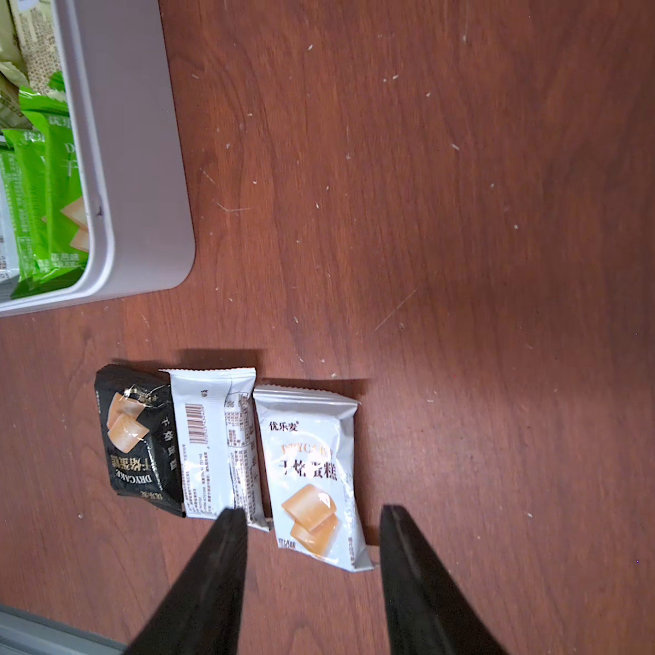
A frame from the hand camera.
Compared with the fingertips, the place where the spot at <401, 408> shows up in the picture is higher.
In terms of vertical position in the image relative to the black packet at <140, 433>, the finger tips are further down.
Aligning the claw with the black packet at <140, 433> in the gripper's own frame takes 3.9 inches left and 2.0 inches down.
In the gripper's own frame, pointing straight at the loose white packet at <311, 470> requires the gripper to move down.
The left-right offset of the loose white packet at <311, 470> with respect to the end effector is 0.2 inches left.
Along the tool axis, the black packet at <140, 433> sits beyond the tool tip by 3.5 inches.
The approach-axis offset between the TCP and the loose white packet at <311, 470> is 2.3 inches.
